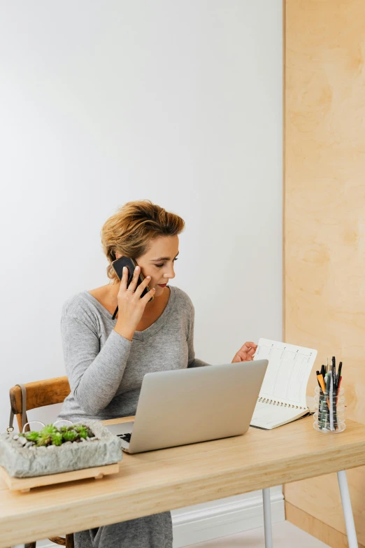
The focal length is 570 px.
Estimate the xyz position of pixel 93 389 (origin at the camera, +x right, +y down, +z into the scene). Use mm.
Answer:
(-227, 294, 1455)

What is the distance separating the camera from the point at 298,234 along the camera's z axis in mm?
2404

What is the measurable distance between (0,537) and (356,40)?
6.32 feet

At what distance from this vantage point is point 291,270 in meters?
2.46

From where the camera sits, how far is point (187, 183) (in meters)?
2.32

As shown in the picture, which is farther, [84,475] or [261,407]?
[261,407]

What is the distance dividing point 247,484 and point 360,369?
1055mm

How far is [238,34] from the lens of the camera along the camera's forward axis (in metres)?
2.39

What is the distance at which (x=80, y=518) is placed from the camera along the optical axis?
0.98m

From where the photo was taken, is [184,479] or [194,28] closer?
[184,479]

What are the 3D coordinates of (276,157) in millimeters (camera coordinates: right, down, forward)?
(410, -510, 2492)

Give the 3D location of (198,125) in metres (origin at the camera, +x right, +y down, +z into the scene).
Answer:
(0.07, -0.60, 2.33)

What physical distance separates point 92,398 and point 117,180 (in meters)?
0.98

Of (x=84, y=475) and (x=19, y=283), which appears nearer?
(x=84, y=475)

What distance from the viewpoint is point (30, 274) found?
203 cm

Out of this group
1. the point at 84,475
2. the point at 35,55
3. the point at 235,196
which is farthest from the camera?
the point at 235,196

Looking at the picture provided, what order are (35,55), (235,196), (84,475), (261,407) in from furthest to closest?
1. (235,196)
2. (35,55)
3. (261,407)
4. (84,475)

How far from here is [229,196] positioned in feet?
7.88

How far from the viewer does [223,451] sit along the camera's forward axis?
4.09ft

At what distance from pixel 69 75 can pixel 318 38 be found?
0.98 meters

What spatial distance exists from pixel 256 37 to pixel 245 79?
7.5 inches

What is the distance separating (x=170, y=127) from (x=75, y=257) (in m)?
0.65

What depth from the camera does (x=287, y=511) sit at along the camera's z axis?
251 centimetres
